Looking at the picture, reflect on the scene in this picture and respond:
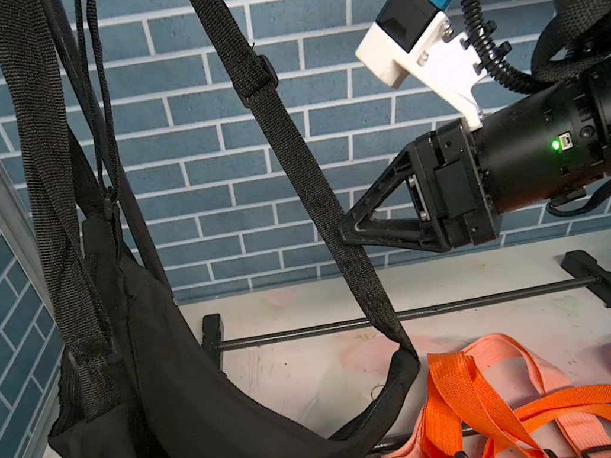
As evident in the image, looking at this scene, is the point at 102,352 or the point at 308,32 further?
the point at 308,32

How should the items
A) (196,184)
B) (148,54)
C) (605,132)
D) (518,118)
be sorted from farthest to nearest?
(196,184)
(148,54)
(518,118)
(605,132)

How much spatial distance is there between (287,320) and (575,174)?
0.420 metres

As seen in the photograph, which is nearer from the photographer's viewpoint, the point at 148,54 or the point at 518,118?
the point at 518,118

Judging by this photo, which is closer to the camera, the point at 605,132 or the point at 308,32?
the point at 605,132

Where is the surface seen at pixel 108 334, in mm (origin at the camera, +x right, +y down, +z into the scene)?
(-128, 65, 249)

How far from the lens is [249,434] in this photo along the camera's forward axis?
0.240 m

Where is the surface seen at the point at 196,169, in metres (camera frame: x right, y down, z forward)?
(-0.155, -0.074, 0.572)

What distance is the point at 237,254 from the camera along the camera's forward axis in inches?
25.20

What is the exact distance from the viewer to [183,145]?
0.558 m

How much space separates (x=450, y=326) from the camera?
0.533 m

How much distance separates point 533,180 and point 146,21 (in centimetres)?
47.1

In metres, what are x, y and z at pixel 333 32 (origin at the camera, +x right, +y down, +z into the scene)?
(0.033, -0.227, 0.540)

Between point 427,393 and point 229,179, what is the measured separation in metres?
0.376

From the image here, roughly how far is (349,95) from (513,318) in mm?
364

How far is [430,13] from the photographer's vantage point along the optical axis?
0.222m

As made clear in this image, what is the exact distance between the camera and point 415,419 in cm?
41.5

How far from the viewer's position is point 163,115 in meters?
0.545

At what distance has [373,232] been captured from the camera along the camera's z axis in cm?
24.4

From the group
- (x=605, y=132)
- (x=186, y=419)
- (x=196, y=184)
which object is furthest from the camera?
(x=196, y=184)

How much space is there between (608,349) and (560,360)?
0.221ft

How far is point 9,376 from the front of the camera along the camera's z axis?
0.503 metres

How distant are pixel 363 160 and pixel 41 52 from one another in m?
0.464
